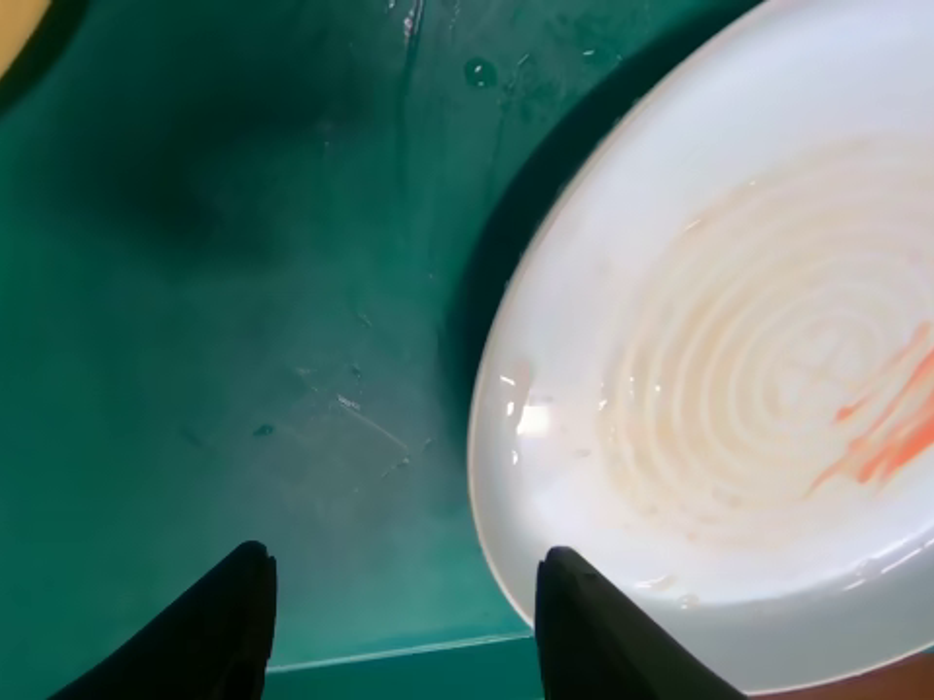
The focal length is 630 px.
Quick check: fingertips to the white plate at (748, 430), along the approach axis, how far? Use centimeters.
About 6.4 centimeters

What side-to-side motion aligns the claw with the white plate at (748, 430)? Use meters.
0.087 meters to the right

